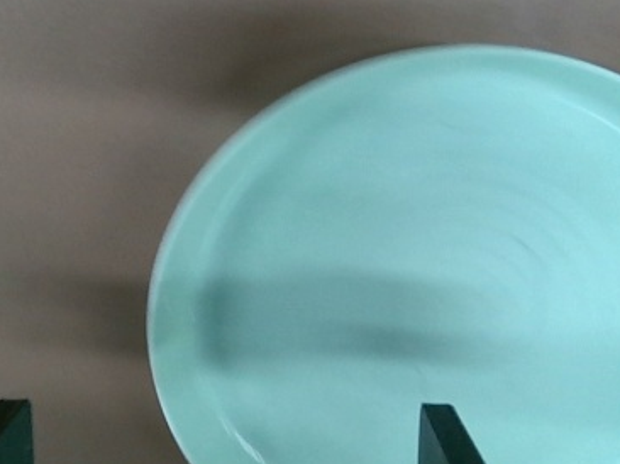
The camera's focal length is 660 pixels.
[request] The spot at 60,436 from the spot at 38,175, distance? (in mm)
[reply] 100 mm
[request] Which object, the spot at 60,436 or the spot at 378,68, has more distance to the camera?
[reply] the spot at 60,436
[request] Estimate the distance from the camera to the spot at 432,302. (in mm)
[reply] 211 mm
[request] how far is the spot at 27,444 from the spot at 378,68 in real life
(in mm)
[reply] 127 mm
